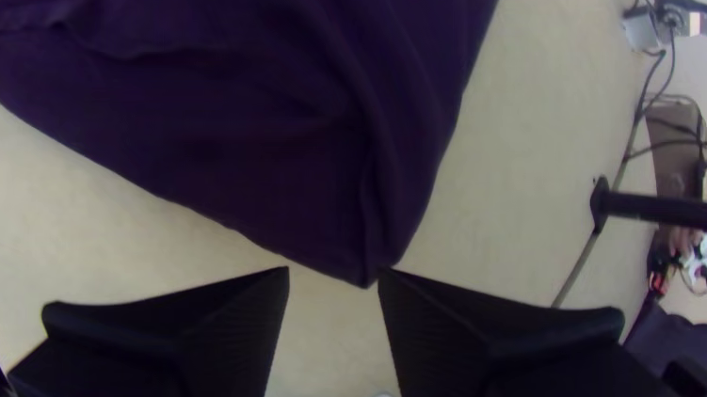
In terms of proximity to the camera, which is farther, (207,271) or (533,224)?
(533,224)

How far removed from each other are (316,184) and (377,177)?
0.03 metres

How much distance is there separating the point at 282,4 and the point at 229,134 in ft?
0.26

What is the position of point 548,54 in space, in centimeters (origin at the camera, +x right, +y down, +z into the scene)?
(18.4, -13.2, 24.1)

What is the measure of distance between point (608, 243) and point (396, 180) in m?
0.33

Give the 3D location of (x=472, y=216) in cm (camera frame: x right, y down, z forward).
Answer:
(8.2, 1.3, 21.5)

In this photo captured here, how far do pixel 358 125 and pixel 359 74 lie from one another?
0.03 metres

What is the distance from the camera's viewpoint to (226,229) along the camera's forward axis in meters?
0.16

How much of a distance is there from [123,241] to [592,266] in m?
0.43

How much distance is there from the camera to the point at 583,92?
26.7 centimetres

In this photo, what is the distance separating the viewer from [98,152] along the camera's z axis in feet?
0.41

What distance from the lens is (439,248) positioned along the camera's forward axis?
0.21 metres

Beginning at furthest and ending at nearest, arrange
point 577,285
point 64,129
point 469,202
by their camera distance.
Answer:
point 577,285 → point 469,202 → point 64,129

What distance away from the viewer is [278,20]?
0.15m

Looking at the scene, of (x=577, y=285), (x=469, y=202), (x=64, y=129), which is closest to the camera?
(x=64, y=129)

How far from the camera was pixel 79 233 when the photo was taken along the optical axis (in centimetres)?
12.7

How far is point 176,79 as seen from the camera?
137mm

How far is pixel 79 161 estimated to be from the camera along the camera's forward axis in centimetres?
12.4

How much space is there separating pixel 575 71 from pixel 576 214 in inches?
5.73

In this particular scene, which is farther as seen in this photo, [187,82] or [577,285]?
[577,285]

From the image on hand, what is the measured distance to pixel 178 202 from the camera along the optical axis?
5.71 inches

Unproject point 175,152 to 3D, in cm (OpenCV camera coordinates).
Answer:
(-8.7, -2.2, 14.1)

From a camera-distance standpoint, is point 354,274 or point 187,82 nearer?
point 187,82
